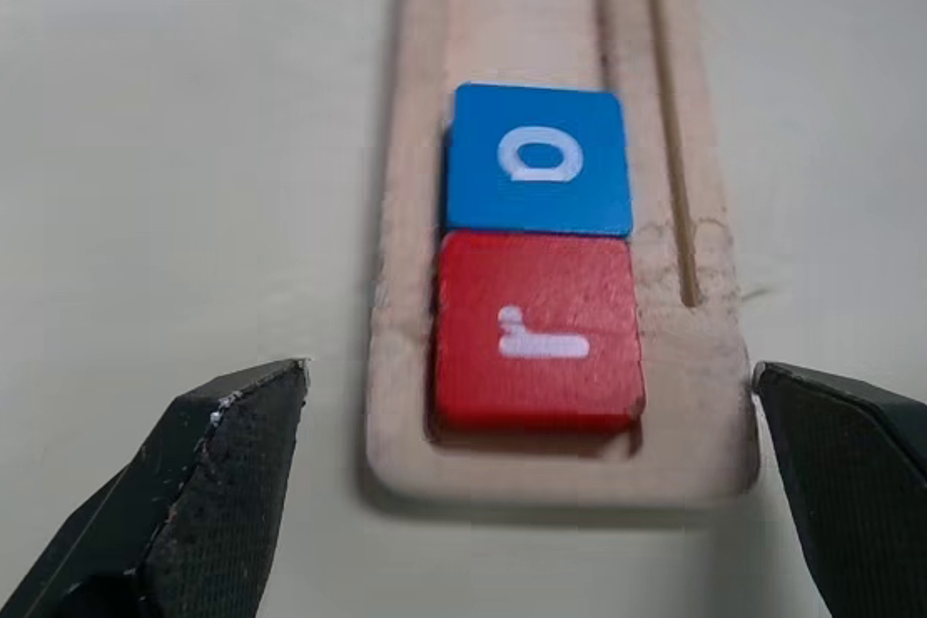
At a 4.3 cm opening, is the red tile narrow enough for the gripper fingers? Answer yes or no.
yes
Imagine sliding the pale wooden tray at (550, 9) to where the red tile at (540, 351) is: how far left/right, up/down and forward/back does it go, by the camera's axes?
0.6 cm to the left; 6.8 cm down; 3.8 cm back
